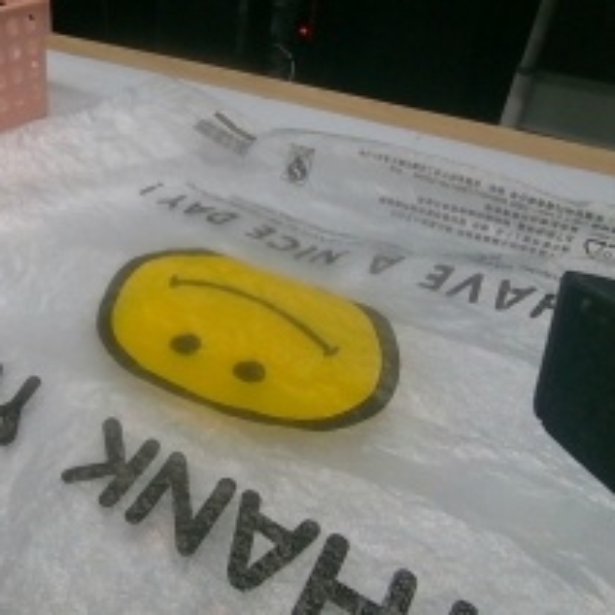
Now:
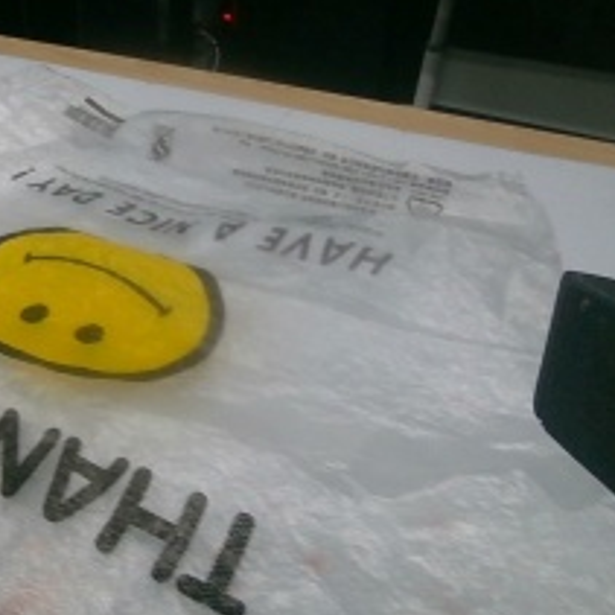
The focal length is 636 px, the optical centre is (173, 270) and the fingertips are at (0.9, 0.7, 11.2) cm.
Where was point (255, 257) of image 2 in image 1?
[416, 296]
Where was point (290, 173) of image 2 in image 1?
[446, 205]
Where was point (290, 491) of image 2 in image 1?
[520, 581]
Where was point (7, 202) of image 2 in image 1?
[138, 218]
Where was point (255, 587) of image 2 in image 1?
out of view
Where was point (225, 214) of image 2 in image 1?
[376, 245]
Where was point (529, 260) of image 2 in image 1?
out of view
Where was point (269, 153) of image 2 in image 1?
[423, 181]
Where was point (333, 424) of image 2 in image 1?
[546, 499]
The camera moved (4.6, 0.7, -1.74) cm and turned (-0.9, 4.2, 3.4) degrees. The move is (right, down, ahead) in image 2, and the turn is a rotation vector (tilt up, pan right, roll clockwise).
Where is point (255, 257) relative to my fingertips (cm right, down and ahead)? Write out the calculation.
Match in image 1: (416, 296)
Lens distortion: small
Corrected for the turn = (416, 296) rotated by (0.9, -4.2, -3.4) degrees = (365, 273)
Disparity in x = 365 − 255 = 110 px
Pixels from centre = 365 − 173 = 192 px
Depth = (focal length × move right − pixels from centre × move ahead) / disparity = (636 × 4.6 − 192 × (-1.74)) / 110 = (2925.6 − (-334.08)) / 110 = 3259.68 / 110 = 29.6 cm
Right of the camera = (x − centre x) × depth / focal length = (255 − 173) × 29.6 / 636 = 3.8 cm
Down from the camera = (y − centre y) × depth / focal length = (257 − 270) × 29.6 / 636 = -0.6 cm
Offset = (right, down, depth) − fingertips = (3.8, -0.6, 29.6) − (0.9, 0.7, 11.2) = (2.9, -1.3, 18.4) cm
If I closed now, would that point be between the fingertips? no
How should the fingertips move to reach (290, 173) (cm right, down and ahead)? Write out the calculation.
Match in image 1: (446, 205)
Lens distortion: small
Corrected for the turn = (446, 205) rotated by (0.9, -4.2, -3.4) degrees = (388, 183)
Disparity in x = 388 − 290 = 98 px
Pixels from centre = 388 − 173 = 215 px
Depth = (focal length × move right − pixels from centre × move ahead) / disparity = (636 × 4.6 − 215 × (-1.74)) / 98 = (2925.6 − (-374.1)) / 98 = 3299.7 / 98 = 33.7 cm
Right of the camera = (x − centre x) × depth / focal length = (290 − 173) × 33.7 / 636 = 6.2 cm
Down from the camera = (y − centre y) × depth / focal length = (173 − 270) × 33.7 / 636 = -5.1 cm
Offset = (right, down, depth) − fingertips = (6.2, -5.1, 33.7) − (0.9, 0.7, 11.2) = (5.3, -5.8, 22.5) cm
If I closed now, would that point be between the fingertips? no
